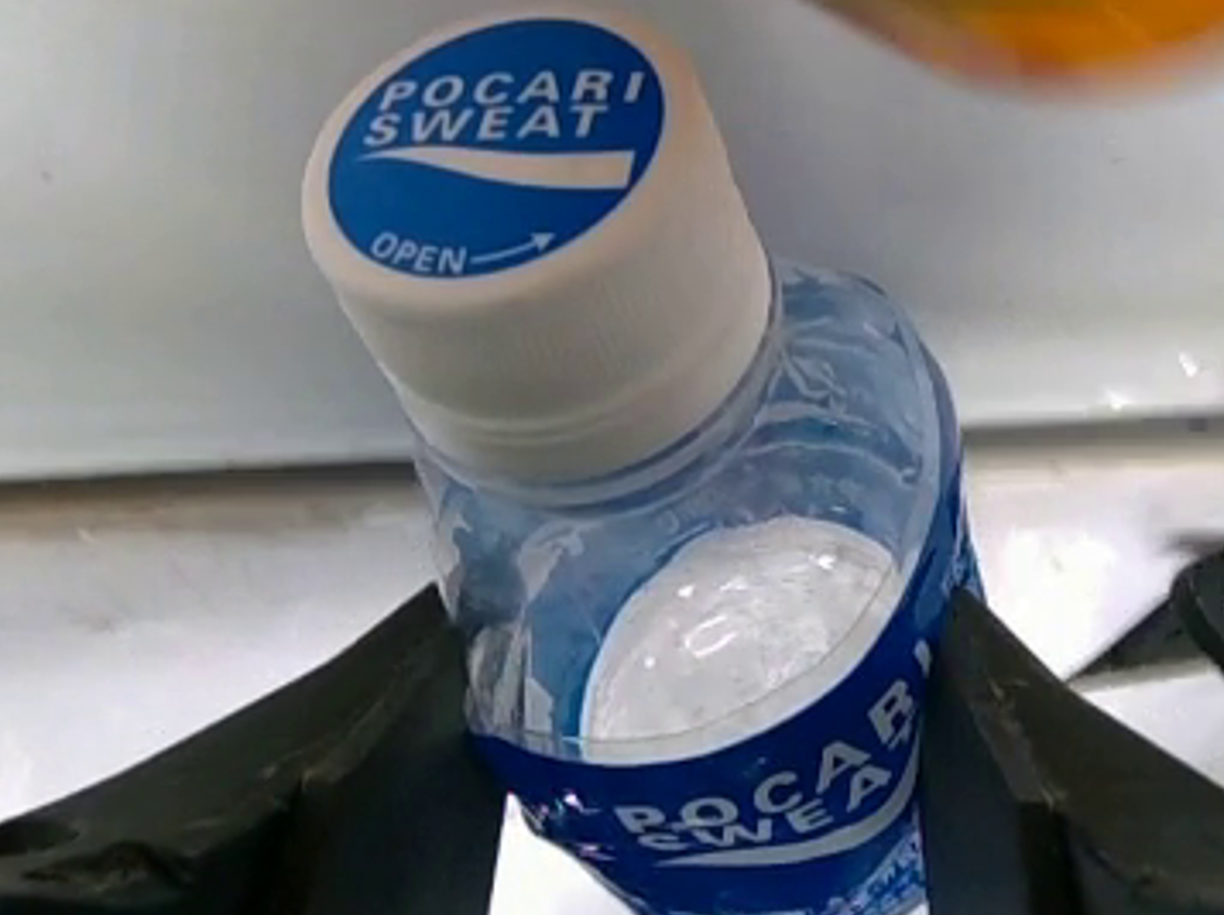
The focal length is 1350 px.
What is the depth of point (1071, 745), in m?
0.093
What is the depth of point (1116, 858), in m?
0.070
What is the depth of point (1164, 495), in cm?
26.4
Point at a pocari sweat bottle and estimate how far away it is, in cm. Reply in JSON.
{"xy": [687, 440], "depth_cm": 10.8}
